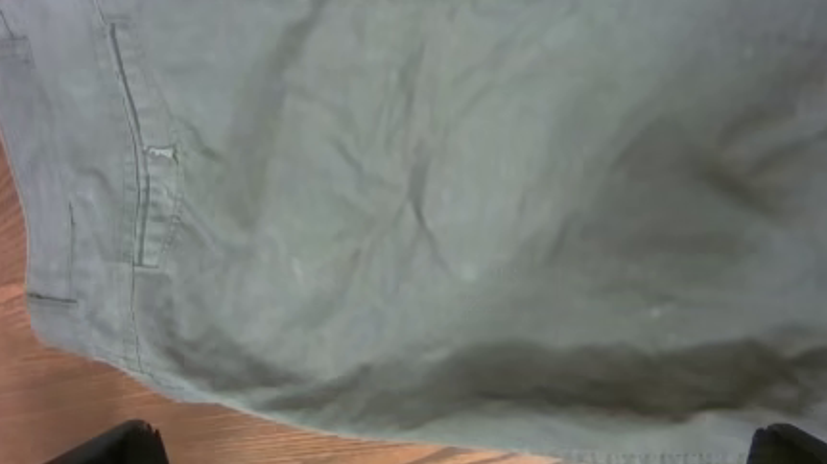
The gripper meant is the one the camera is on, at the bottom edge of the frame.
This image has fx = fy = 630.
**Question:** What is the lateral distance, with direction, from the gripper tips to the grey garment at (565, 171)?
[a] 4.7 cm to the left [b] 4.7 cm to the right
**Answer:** b

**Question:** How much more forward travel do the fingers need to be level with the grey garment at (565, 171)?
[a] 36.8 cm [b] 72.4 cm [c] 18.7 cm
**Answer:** c

